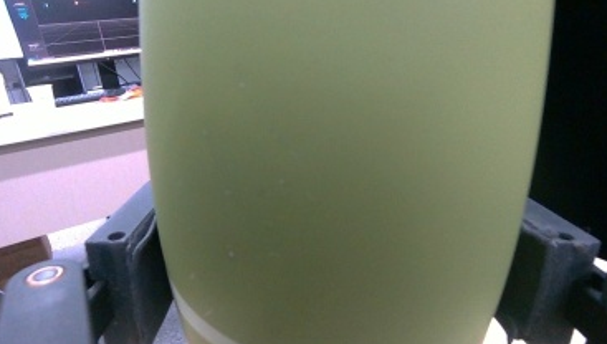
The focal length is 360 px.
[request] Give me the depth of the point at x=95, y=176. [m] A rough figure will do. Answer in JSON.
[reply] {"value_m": 1.32}
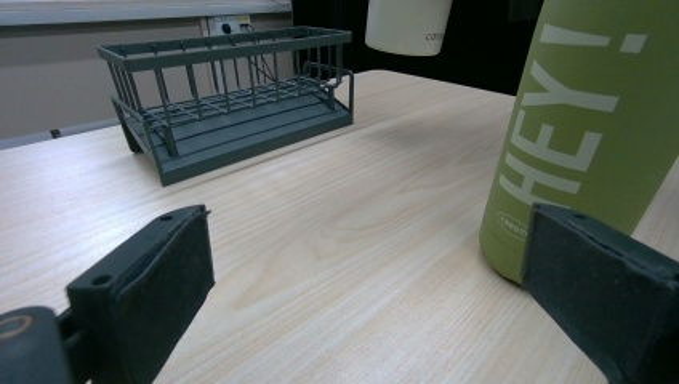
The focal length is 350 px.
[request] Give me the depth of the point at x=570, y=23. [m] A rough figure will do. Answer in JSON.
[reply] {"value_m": 0.14}
